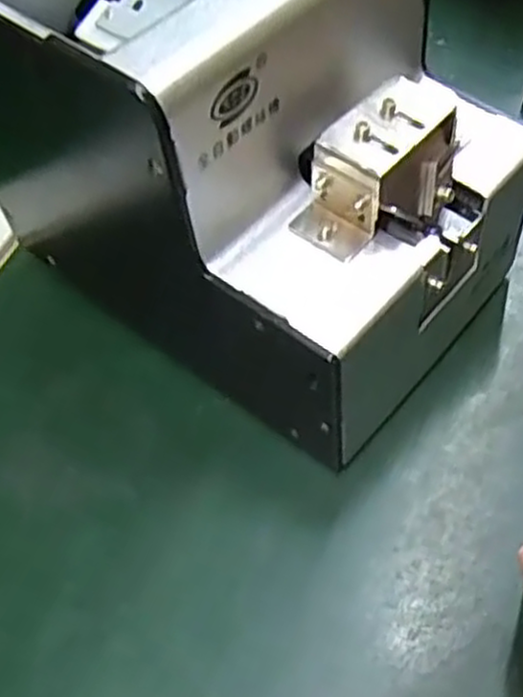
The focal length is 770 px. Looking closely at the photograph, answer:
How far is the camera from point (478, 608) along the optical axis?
0.252 metres

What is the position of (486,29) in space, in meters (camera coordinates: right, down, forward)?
(0.133, -0.186, 0.438)

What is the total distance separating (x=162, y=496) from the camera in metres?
0.295

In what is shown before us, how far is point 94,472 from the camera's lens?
1.006 ft

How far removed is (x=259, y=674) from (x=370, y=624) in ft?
0.130

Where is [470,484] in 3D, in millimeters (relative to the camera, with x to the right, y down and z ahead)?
(79, 51, 278)

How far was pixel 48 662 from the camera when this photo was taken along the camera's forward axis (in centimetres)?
26.5

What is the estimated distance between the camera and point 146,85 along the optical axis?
0.199 meters

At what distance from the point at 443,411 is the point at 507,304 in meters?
0.062

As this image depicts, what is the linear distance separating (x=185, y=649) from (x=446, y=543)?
9.6 cm

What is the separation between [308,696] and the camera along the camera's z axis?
0.245 metres

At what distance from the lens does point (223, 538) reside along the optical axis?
0.281m

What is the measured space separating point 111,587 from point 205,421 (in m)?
0.070

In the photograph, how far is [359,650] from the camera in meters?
0.251

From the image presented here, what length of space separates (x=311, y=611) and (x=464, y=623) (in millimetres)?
52

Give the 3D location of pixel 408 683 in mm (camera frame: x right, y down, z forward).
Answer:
(48, 108, 242)

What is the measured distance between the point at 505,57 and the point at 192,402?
274 mm

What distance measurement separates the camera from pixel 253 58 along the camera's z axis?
0.214m
